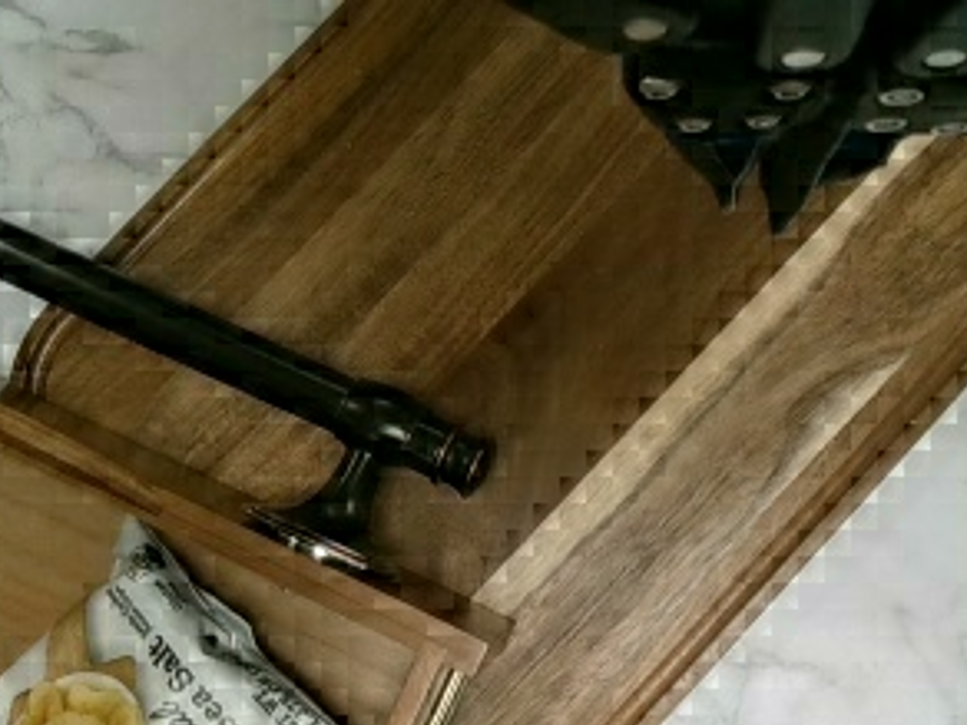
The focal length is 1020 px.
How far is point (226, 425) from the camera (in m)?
0.439
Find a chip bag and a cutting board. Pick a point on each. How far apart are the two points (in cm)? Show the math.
Chip bag: pixel (144, 703), depth: about 36.1 cm
Cutting board: pixel (435, 216), depth: about 45.1 cm
Gap across the image: about 20.8 cm
Depth gap = 45.1 - 36.1 = 9.0 cm
Distance = sqrt(gap across the image^2 + depth gap^2) = sqrt(20.8^2 + 9.0^2) = 22.7 cm
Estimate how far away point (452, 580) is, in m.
0.426
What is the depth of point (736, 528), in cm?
42.3
